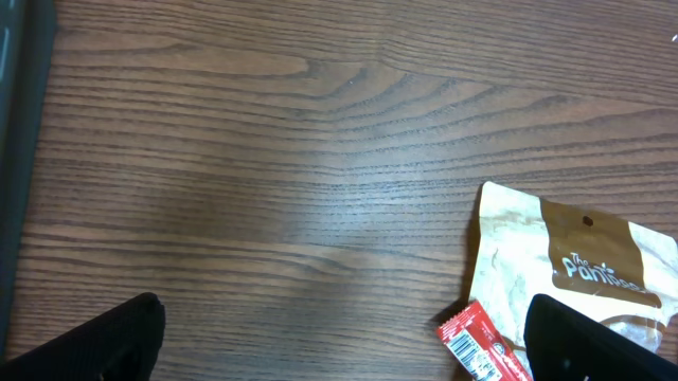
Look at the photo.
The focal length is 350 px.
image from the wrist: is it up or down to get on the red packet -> down
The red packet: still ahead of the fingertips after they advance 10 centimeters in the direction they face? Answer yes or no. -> no
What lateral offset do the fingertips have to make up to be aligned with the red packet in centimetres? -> right 8.1
